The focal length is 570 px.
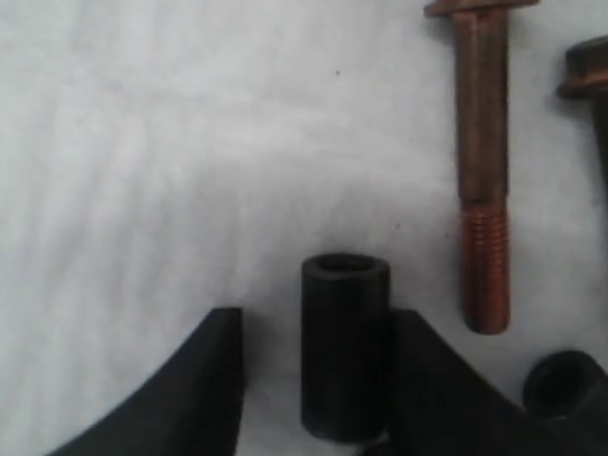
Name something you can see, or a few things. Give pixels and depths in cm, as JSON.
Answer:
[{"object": "black sleeve", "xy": [343, 340], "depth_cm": 10.5}]

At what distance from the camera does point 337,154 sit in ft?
0.382

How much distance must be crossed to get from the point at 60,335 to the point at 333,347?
0.187 feet

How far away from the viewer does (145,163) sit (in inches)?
4.46

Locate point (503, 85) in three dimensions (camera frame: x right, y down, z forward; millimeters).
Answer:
(38, -27, 108)

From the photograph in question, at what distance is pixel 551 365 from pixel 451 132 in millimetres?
53

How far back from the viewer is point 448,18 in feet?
0.375

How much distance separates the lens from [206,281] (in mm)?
117

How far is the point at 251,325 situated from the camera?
0.120 m

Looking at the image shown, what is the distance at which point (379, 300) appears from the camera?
0.350 ft

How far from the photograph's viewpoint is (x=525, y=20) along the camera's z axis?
11.8cm

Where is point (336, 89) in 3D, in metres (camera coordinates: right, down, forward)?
(0.007, -0.028, 0.115)

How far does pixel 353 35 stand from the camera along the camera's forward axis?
0.114 meters

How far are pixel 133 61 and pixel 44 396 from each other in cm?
7.1

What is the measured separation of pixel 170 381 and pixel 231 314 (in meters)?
0.026
